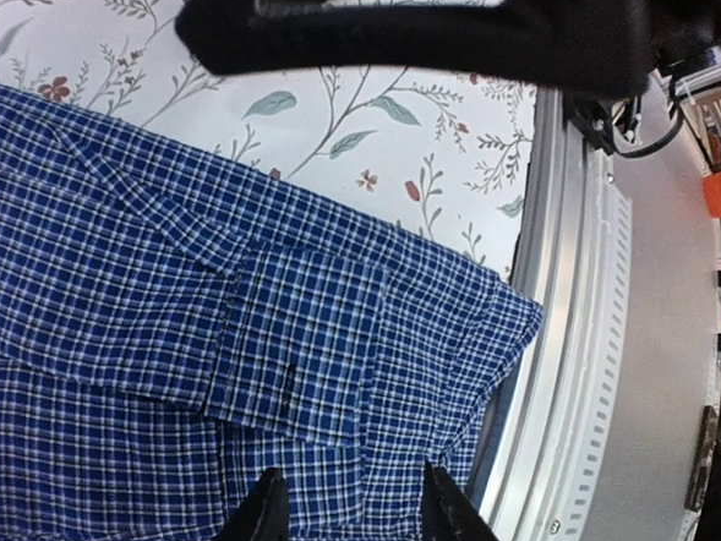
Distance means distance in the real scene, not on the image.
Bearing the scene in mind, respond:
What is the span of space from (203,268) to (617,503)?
0.36 meters

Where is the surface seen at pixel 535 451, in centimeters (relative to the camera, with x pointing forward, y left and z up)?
(22.0, -10.6, -10.8)

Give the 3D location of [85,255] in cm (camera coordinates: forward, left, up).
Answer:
(11.9, 9.2, 0.5)

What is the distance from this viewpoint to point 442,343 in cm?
18.8

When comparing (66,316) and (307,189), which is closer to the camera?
(66,316)

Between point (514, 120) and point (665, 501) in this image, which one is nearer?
point (514, 120)

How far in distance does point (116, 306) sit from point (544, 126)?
0.942 ft

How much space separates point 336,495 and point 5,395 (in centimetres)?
12.1

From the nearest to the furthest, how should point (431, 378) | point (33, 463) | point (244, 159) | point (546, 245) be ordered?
point (33, 463) < point (244, 159) < point (431, 378) < point (546, 245)

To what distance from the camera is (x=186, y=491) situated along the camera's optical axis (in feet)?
0.39

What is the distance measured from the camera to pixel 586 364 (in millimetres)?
255

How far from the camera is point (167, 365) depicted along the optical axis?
123 mm

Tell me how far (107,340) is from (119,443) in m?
0.04

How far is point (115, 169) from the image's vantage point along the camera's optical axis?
0.12 m

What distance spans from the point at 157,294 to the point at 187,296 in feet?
0.04

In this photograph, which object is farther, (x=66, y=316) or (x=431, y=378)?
(x=431, y=378)

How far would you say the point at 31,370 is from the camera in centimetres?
10.5

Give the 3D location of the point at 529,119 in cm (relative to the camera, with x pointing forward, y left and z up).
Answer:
(26.5, -11.9, 10.6)

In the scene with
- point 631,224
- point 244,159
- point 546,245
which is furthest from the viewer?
point 631,224

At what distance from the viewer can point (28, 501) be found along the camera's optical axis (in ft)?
0.30

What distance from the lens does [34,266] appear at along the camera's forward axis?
10.9cm

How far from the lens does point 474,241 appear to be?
0.22 metres

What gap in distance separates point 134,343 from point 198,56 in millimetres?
95
